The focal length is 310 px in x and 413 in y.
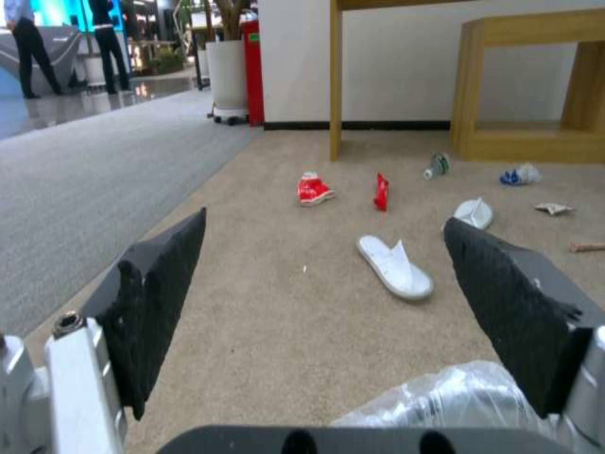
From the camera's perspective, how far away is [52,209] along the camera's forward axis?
125.4cm

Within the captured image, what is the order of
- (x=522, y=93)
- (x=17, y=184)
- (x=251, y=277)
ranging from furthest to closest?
(x=522, y=93), (x=17, y=184), (x=251, y=277)

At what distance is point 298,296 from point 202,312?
224mm

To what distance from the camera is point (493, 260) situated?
0.310 ft

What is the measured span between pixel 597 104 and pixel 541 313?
1862 mm

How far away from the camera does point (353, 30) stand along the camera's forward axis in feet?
6.334

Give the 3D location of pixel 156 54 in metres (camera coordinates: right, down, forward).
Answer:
(-2.948, -2.636, 6.092)

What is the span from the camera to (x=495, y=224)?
957mm

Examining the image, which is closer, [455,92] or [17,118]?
[455,92]

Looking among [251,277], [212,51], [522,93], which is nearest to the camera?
[251,277]

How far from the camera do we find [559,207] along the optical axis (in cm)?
98.1

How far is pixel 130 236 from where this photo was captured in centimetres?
103.3

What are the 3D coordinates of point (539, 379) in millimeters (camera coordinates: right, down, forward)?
(66, 32, 84)

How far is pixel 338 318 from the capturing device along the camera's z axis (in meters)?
0.663

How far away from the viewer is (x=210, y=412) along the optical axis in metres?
0.504

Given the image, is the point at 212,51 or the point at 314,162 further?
the point at 212,51

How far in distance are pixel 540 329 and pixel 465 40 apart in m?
1.796

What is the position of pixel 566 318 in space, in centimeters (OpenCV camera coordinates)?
(6.7, 1.7, 7.6)

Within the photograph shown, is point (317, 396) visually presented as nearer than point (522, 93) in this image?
Yes

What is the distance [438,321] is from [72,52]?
22.916 feet

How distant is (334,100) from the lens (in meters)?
1.474

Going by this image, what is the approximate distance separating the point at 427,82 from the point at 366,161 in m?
0.758

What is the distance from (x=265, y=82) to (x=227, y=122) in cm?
55.7
